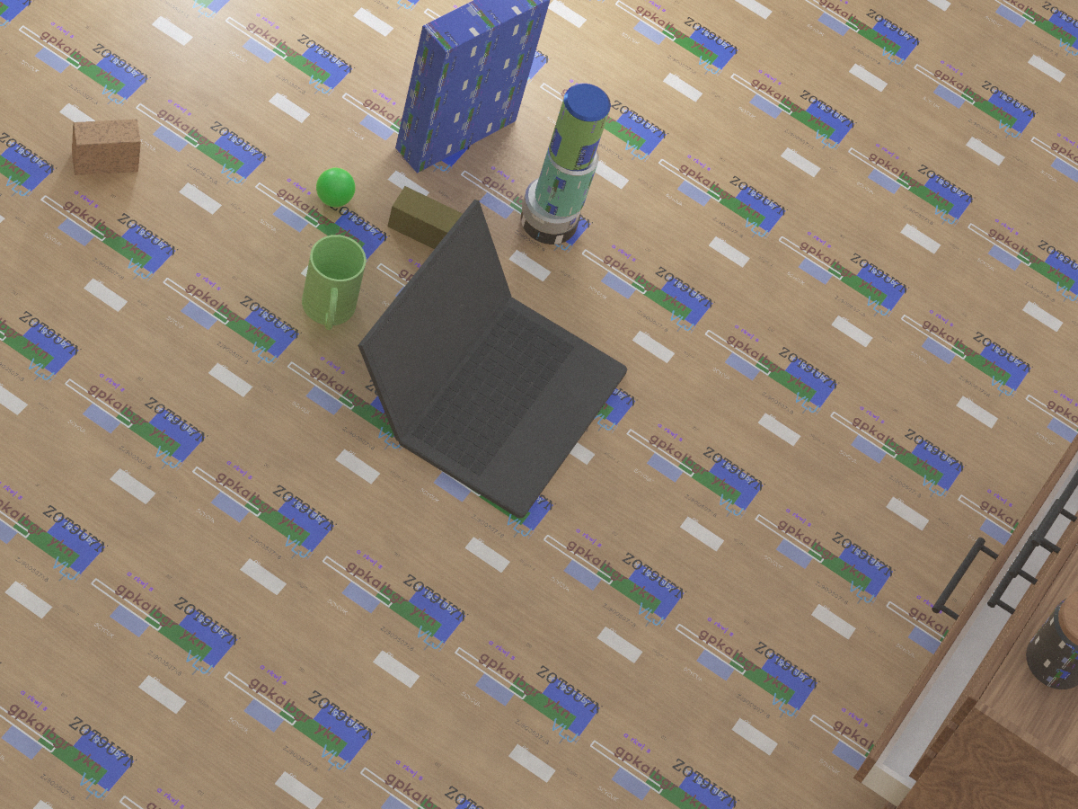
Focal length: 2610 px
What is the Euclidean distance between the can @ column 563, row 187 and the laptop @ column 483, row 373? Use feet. 0.9 feet
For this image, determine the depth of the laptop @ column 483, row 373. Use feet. 12.1 feet
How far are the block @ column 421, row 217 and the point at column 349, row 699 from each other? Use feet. 2.4 feet
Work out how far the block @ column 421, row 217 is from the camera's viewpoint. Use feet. 12.3 feet
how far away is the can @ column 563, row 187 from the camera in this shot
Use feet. 12.2 feet
